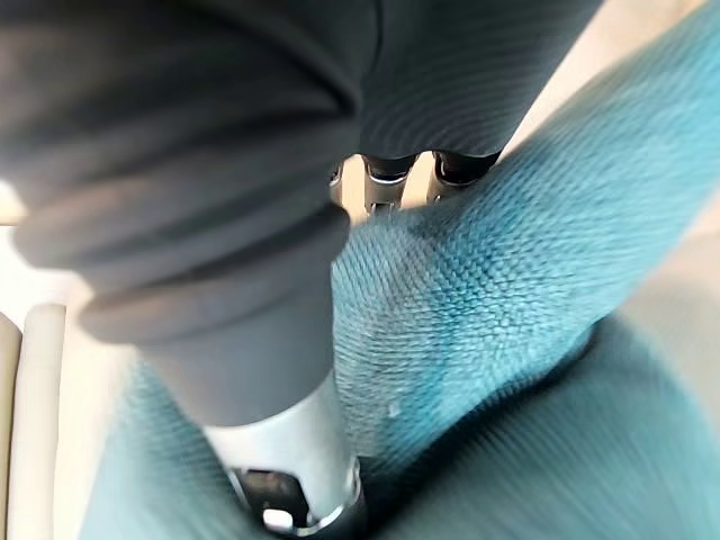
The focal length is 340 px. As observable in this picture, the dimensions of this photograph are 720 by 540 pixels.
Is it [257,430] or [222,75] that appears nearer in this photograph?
[222,75]

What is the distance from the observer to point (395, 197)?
133 millimetres

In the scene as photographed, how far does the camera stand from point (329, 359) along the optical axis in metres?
0.069

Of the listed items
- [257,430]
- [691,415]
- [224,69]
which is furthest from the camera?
[691,415]

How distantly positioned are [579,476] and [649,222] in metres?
0.064

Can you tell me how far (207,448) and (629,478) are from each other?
10.0 centimetres

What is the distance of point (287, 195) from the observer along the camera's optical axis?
0.053 meters

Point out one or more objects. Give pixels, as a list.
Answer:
- cushion [505,281]

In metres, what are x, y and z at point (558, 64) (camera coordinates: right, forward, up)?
(0.041, 0.066, 0.043)

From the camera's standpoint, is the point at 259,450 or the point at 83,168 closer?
the point at 83,168

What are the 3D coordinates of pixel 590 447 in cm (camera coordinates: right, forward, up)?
(5.9, 8.3, -4.0)

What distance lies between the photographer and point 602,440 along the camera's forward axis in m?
0.084

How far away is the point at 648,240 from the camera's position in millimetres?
85

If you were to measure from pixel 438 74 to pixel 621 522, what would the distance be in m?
0.102

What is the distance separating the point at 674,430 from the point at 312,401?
100 millimetres

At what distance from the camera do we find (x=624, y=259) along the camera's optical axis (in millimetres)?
86

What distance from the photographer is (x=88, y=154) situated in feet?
0.143

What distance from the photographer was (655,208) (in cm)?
8.3
